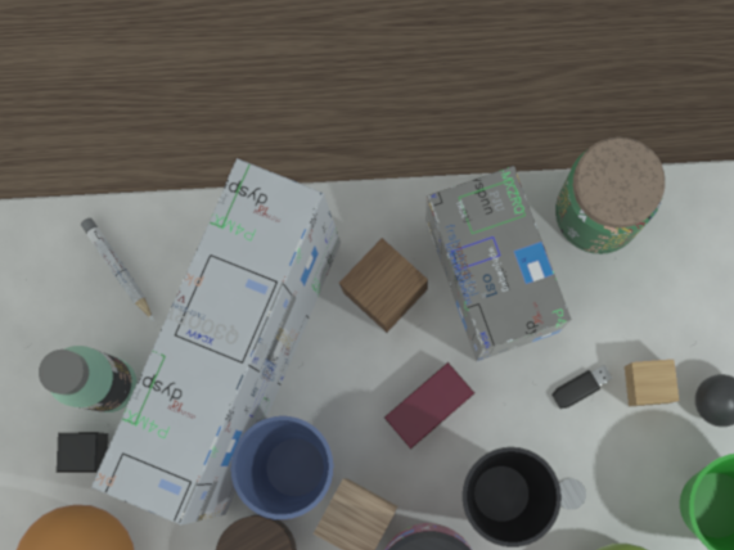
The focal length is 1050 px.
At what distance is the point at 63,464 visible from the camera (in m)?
0.78

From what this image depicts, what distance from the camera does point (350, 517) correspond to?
749 mm

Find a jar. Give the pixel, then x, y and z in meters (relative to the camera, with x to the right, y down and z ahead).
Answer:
(609, 195), at (0.169, -0.055, 0.729)

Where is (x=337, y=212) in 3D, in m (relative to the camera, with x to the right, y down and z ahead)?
(-0.023, -0.049, 0.836)

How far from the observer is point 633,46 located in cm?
155.4

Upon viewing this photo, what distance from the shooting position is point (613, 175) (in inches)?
28.80

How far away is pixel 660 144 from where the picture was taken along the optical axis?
1.52 meters

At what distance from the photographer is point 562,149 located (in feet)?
5.02

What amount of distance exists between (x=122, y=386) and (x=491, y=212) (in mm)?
298

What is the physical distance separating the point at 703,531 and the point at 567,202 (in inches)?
10.51

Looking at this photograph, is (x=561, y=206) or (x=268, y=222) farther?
(x=561, y=206)

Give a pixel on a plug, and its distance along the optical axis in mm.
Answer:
(580,387), 794 mm

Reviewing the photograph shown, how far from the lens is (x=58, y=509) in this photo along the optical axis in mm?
755

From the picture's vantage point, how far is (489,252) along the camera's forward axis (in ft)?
2.45

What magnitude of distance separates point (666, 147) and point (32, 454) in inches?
41.03

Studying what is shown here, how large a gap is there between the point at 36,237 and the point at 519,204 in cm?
38.1

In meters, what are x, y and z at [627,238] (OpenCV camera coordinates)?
(0.191, -0.027, 0.768)
